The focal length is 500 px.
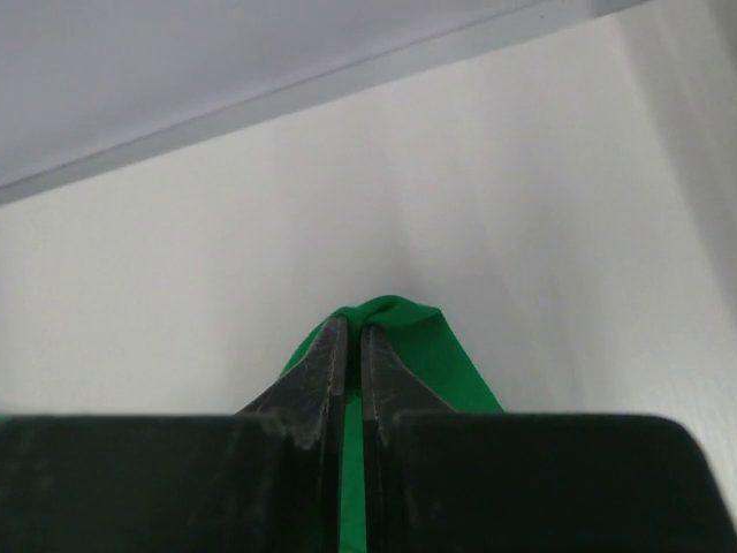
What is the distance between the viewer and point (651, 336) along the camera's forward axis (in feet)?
0.77

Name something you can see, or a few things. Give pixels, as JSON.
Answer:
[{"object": "green shirt", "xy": [428, 346]}]

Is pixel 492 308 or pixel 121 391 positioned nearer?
pixel 492 308

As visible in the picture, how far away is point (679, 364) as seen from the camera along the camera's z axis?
228 mm

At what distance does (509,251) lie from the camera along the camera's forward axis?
25.8 centimetres

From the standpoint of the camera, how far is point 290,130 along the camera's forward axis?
307 millimetres

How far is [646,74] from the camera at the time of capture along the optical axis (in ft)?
0.83

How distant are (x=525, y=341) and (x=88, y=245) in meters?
0.29

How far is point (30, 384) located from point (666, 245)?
39.5 centimetres

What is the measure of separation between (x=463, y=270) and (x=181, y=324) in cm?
17.5

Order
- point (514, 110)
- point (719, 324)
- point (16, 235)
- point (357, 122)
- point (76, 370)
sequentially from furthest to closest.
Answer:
point (16, 235), point (76, 370), point (357, 122), point (514, 110), point (719, 324)

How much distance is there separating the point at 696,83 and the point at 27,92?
36.6cm

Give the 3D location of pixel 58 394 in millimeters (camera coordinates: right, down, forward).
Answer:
(-206, 78, 327)

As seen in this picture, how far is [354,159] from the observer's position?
29.2cm

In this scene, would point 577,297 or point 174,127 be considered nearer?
point 577,297

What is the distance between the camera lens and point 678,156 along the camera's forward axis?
24.2 centimetres

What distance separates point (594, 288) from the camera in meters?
0.24

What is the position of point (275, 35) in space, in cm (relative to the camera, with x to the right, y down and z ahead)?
(-5.2, -13.5, 27.8)
